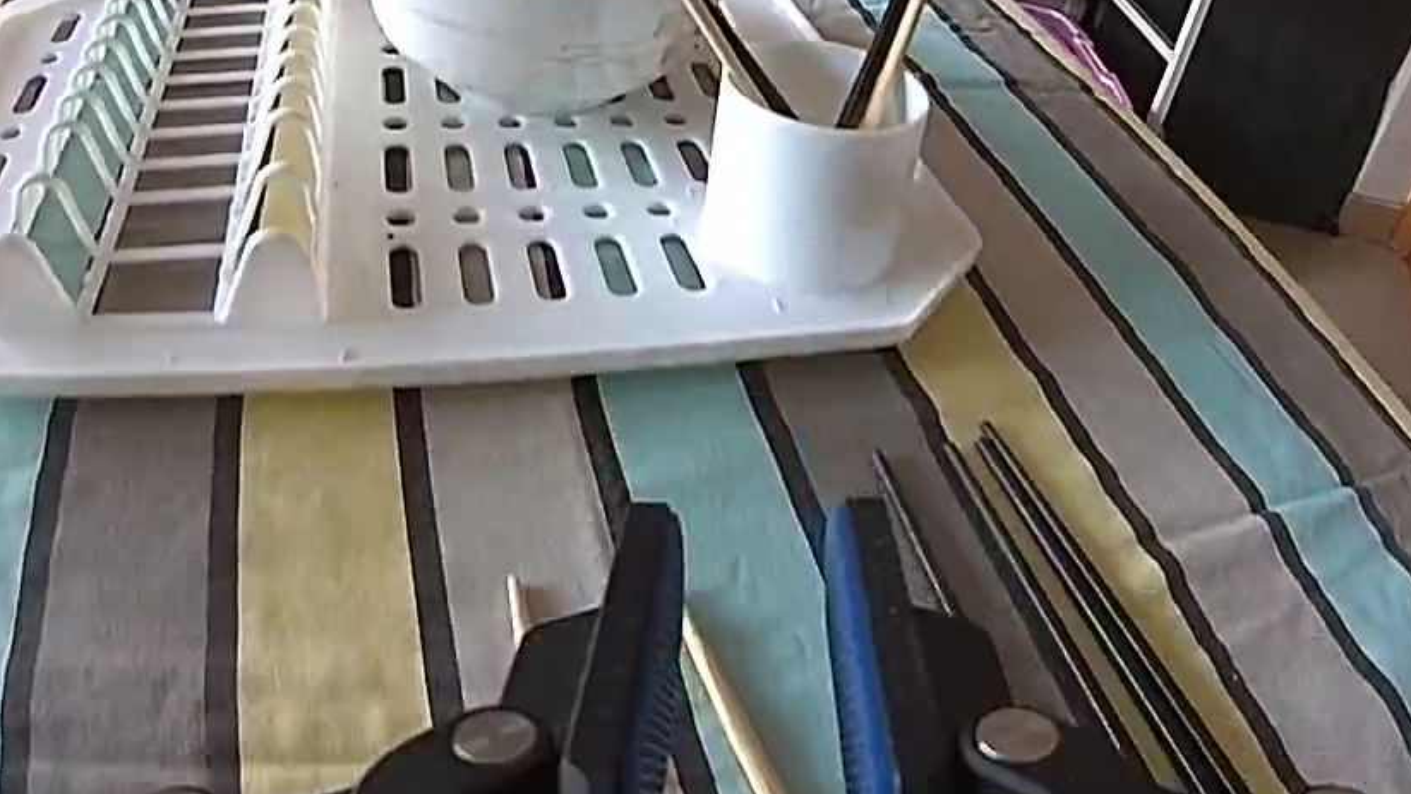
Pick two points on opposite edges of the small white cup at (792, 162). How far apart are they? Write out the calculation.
True size ≈ 6.4 cm
Opposite edges: (712, 145), (911, 188)
Size in the image = √((911 - 712)² + (188 - 145)²) = 204 px
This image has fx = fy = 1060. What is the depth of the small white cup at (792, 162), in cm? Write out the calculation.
Depth = focal length · true size / size in the image = 1060 · 6.4 / 204 = 33.3 cm
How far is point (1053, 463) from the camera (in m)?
0.315
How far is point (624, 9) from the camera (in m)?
0.357
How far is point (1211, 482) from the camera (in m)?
0.320
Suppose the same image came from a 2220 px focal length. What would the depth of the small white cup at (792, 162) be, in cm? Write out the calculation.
Depth = focal length · true size / size in the image = 2220 · 6.4 / 204 = 69.6 cm
